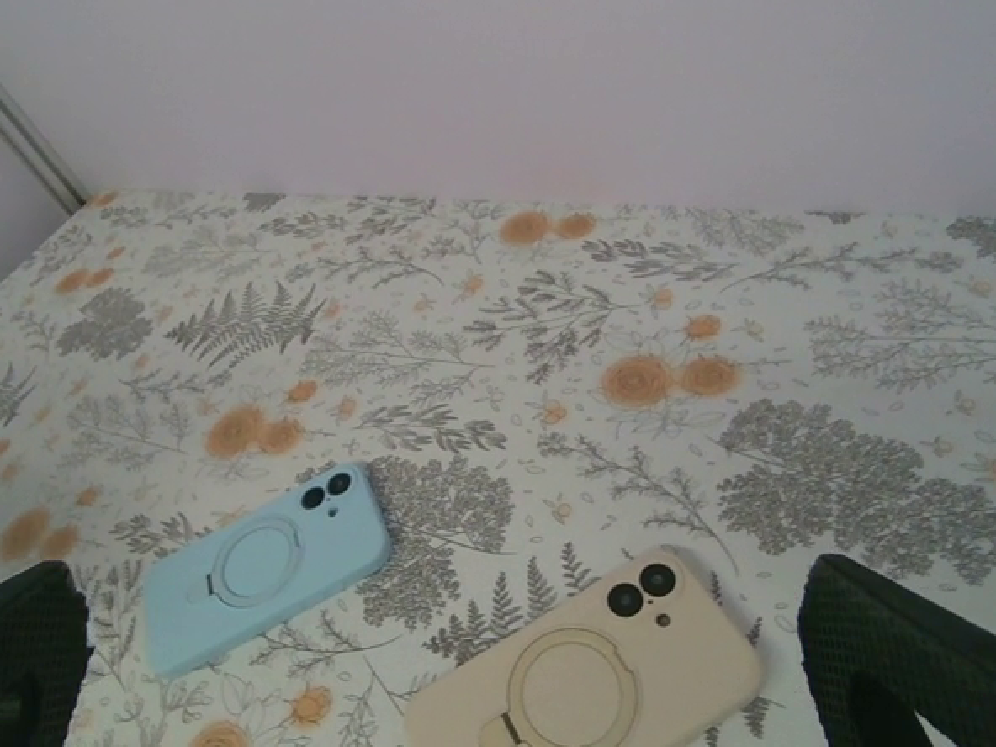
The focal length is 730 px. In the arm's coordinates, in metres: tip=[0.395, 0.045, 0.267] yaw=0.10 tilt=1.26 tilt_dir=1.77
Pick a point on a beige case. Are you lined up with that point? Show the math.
Beige case: pixel (596, 680)
Spot straight below the gripper: below the picture
Gap right in the picture: about -0.009 m
Gap up in the picture: about 0.083 m
Picture right, in the arm's axes = (cos(yaw), sin(yaw)) = (cos(0.10), sin(0.10)) = (0.995, 0.100)
Picture up, in the arm's axes = (-sin(yaw), cos(yaw)) = (-0.100, 0.995)
Move = gap right * picture right + gap up * picture up = -0.009 * (0.995, 0.100) + 0.083 * (-0.100, 0.995) = (-0.017, 0.082) m
Target = tip + move = (0.395, 0.045) + (-0.017, 0.082) = (0.378, 0.127) m
Length of the move = sqrt((-0.017)^2 + 0.082^2) = 0.084 m
Lined up (within 0.02 m)? 0.084 >= 0.02, so no
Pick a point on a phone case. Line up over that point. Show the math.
Phone case: pixel (270, 566)
Spot straight below the gripper: below the picture
Gap right in the picture: about -0.184 m
Gap up in the picture: about 0.166 m
Picture right, in the arm's axes = (cos(yaw), sin(yaw)) = (cos(0.10), sin(0.10)) = (0.995, 0.100)
Picture up, in the arm's axes = (-sin(yaw), cos(yaw)) = (-0.100, 0.995)
Move = gap right * picture right + gap up * picture up = -0.184 * (0.995, 0.100) + 0.166 * (-0.100, 0.995) = (-0.200, 0.147) m
Target = tip + move = (0.395, 0.045) + (-0.200, 0.147) = (0.195, 0.192) m
Length of the move = sqrt((-0.200)^2 + 0.147^2) = 0.248 m
Already lined up (within 0.02 m)? 0.248 >= 0.02, so no
